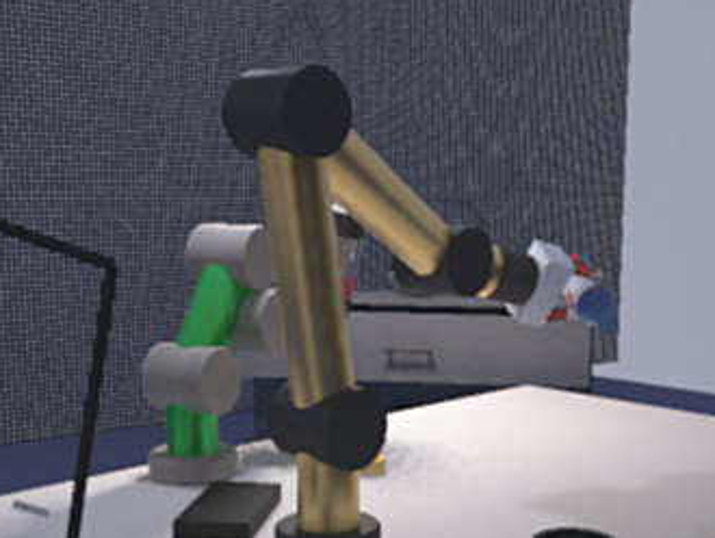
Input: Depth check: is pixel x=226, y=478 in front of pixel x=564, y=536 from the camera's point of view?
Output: no
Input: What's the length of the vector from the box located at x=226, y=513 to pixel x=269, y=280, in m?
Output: 0.42 m
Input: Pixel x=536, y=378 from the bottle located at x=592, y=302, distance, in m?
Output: 0.89 m
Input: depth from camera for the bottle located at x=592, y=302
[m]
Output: 1.46 m
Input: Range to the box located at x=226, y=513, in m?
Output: 1.27 m
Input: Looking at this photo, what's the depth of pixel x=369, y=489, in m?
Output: 1.45 m
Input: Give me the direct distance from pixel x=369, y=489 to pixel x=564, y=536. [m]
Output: 0.34 m
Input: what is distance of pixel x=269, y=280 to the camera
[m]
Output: 1.59 m
